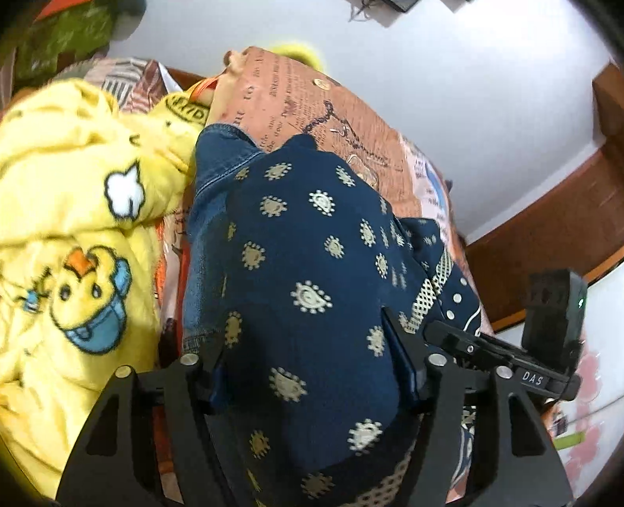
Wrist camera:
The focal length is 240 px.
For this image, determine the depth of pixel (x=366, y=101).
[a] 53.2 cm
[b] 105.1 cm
[b] 105.1 cm
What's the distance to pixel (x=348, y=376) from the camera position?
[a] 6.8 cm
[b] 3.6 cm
[a] 6.8 cm
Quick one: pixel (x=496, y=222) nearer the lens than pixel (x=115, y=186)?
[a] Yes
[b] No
[b] No
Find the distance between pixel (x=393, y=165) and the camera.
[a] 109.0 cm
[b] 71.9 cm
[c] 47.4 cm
[c] 47.4 cm
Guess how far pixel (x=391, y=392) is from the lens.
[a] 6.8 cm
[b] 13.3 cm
[a] 6.8 cm
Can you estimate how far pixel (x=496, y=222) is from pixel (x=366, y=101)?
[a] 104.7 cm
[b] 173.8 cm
[b] 173.8 cm
